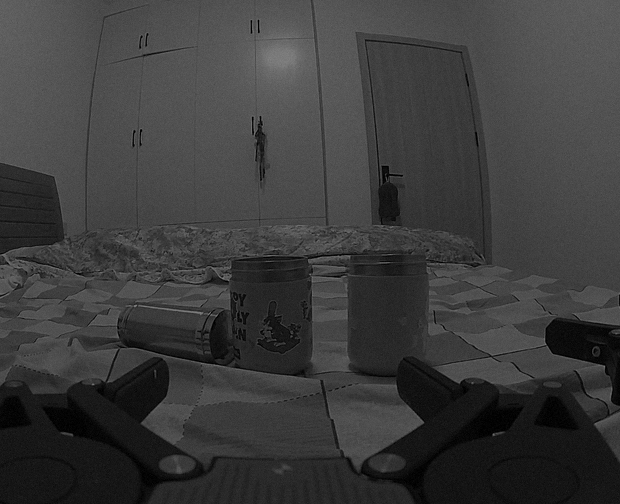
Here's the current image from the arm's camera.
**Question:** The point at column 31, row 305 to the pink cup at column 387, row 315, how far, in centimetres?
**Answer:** 80.6

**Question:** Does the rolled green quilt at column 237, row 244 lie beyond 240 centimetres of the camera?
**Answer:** Nope

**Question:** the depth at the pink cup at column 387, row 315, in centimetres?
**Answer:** 32.4

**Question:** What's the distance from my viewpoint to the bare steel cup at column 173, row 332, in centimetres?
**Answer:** 37.6

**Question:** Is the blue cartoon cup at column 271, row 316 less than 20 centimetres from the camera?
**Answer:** Nope

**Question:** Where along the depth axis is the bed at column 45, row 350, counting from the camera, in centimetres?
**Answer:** 32.2

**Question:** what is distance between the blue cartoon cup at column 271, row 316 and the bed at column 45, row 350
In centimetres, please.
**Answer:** 27.3

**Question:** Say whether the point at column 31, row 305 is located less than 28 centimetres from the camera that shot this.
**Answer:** Nope

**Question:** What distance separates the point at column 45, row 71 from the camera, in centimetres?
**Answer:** 161.0

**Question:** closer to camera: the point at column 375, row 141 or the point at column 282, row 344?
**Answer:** point at column 282, row 344

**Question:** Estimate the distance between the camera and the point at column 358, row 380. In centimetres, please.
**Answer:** 32.4

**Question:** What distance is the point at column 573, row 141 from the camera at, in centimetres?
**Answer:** 153.4

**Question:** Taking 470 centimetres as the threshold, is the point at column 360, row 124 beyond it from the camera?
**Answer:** Nope

